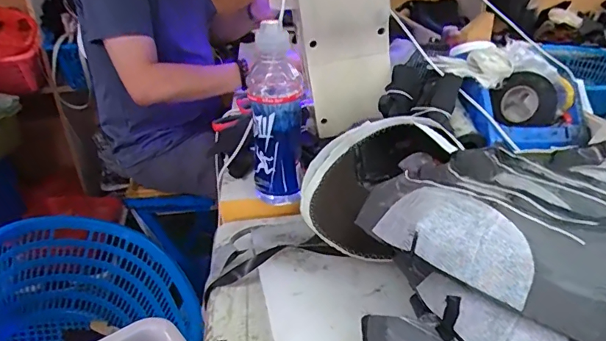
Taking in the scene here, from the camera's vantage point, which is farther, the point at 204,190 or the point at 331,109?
the point at 204,190

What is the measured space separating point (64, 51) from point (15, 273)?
0.67 m

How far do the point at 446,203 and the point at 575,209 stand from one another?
91 millimetres

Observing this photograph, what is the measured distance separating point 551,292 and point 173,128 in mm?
898

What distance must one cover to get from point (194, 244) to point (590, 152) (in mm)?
1062

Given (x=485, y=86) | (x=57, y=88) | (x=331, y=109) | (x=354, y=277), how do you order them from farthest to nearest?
(x=57, y=88)
(x=331, y=109)
(x=485, y=86)
(x=354, y=277)

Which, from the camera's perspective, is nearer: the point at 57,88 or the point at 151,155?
the point at 151,155

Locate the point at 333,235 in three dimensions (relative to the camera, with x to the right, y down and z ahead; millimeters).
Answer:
(34, 73, 511)

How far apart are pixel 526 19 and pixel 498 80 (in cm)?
150.9

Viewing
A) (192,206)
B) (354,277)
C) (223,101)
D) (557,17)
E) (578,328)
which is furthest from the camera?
(557,17)

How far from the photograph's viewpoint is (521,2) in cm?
183.6

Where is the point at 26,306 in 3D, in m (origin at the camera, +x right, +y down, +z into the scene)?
(-0.757, 0.373, 1.255)

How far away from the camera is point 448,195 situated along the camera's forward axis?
1.174 ft

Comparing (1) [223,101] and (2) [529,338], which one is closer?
(2) [529,338]

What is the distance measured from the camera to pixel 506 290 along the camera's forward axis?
1.029 ft

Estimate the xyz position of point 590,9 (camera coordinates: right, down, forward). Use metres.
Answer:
(1.246, -0.698, 1.985)

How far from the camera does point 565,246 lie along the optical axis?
0.31 metres

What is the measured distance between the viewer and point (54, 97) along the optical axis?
143.8 cm

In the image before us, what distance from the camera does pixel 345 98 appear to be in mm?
749

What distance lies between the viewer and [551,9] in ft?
6.63

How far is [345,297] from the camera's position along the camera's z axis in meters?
0.45

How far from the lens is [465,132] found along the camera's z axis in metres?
0.65

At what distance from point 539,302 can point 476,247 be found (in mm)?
52
